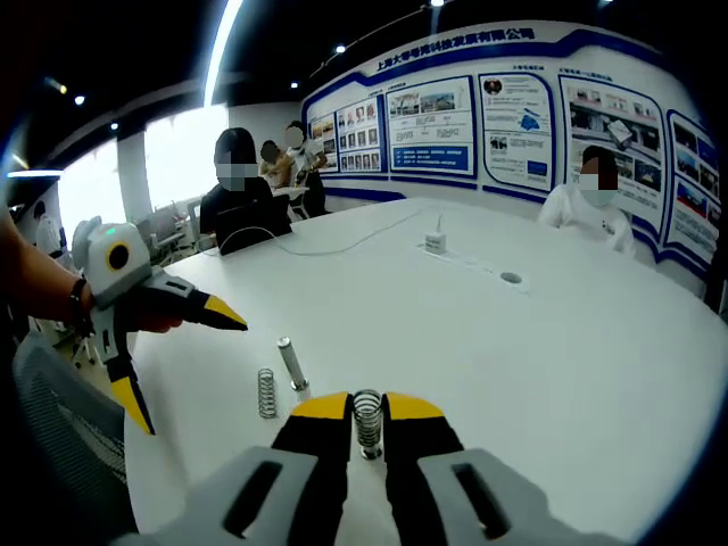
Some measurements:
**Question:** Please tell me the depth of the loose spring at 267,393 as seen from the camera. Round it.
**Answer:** 8 in.

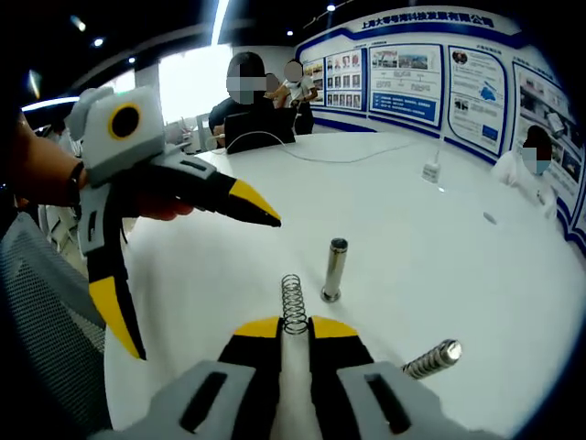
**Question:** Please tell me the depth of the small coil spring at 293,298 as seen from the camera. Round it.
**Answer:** 6 in.

